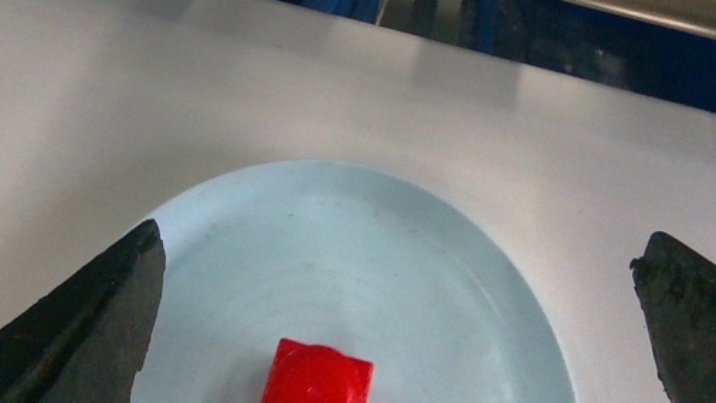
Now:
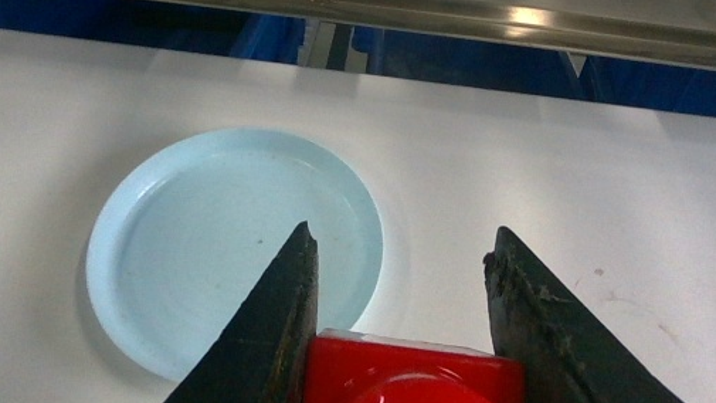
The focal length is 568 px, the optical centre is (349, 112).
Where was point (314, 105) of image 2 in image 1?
[445, 116]
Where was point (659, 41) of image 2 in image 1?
out of view
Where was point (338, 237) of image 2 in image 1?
[482, 401]
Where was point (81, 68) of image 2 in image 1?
[80, 5]
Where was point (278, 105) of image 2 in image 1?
[386, 109]
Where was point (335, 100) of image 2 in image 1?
[480, 108]
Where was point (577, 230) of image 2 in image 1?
out of view
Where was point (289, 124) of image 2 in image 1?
[404, 147]
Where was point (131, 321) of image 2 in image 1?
out of view
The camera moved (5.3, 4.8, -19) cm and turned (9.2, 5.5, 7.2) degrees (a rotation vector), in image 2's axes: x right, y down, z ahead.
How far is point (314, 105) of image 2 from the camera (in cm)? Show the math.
Match in image 1: (445, 116)
Lens distortion: small
With the camera's turn undone = (445, 116) rotated by (-9.2, -5.5, -7.2) degrees = (396, 199)
Parallax in y = 199 - 105 = 94 px
Pixels from centre = 199 - 112 = 87 px
Depth = (focal length * move down - pixels from centre * move ahead) / parallax = (568 * 4.8 - 87 * (-19)) / 94 = (2726.4 - (-1653)) / 94 = 4379.4 / 94 = 46.6 cm
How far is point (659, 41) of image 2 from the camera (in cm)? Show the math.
Match in image 1: out of view, so can't triangulate
Depth by eye ≈ 42.3 cm
